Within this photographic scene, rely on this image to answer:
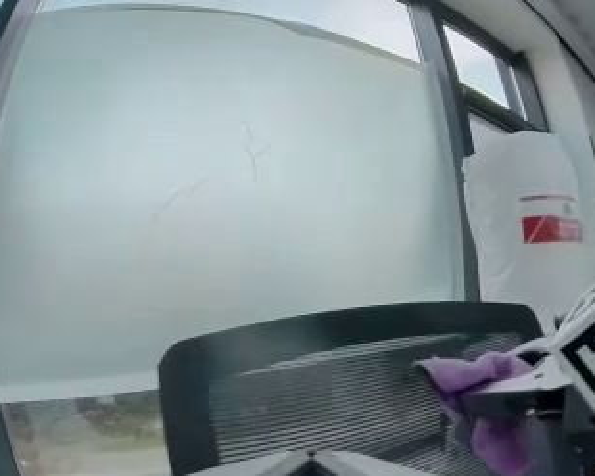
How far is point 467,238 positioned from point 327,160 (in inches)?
25.63

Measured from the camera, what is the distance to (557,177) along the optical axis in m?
0.52

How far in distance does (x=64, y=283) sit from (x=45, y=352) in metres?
0.20

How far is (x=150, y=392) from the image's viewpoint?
26.89 inches

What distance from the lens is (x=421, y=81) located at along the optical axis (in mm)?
1237

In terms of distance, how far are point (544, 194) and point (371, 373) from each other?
1.845 feet

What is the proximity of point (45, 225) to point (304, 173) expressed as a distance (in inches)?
30.95

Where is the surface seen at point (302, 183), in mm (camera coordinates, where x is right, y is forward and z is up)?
(15, 946, 177)

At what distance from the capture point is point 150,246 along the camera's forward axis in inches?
30.02

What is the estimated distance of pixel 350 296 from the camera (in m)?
0.93

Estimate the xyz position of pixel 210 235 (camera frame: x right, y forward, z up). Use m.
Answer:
(-0.250, 0.822, 0.013)

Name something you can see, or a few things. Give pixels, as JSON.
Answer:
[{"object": "big frosted window", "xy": [225, 179]}]

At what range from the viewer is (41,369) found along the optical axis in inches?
23.43

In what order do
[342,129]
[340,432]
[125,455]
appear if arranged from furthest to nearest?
[342,129] → [125,455] → [340,432]

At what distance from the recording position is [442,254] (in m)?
1.10

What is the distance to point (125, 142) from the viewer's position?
79.0cm

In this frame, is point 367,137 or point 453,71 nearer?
point 367,137

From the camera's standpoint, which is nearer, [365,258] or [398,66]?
[365,258]
